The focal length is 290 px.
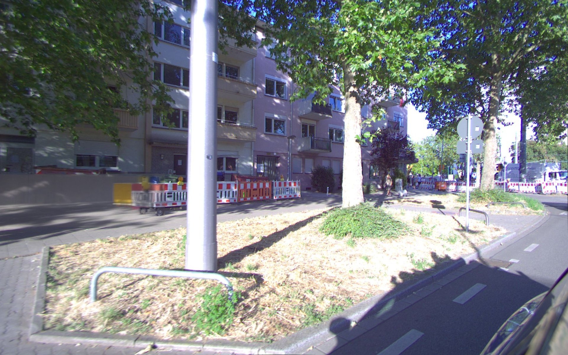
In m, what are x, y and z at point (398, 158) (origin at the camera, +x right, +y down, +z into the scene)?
(12.51, -1.63, 31.11)

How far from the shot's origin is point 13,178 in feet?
43.6

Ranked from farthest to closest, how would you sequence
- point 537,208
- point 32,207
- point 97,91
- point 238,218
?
1. point 537,208
2. point 32,207
3. point 238,218
4. point 97,91

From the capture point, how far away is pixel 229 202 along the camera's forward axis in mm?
14320

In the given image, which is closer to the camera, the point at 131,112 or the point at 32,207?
the point at 131,112

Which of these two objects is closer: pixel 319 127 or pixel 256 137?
pixel 256 137

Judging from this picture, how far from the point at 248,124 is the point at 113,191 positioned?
33.8 ft

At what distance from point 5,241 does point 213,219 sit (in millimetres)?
4975

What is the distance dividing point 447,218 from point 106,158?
16.1m

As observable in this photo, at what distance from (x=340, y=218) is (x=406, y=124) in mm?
31561

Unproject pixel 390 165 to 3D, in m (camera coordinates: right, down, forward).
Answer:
(10.52, -0.78, 27.93)

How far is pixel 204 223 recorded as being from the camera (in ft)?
26.8

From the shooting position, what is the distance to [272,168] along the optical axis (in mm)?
22630

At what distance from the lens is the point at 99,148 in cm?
1520

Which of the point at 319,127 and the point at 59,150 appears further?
the point at 319,127

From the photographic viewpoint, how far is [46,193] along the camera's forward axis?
8762 mm

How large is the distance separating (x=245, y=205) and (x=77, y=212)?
248 inches

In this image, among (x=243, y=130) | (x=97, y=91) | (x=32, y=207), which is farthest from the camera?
(x=243, y=130)

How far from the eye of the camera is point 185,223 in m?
8.76

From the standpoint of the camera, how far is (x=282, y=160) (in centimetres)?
2282

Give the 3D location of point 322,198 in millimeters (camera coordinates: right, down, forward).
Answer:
(2543, 1388, 17637)

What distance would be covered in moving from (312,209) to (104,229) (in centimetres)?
696

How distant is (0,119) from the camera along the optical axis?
12.7 meters
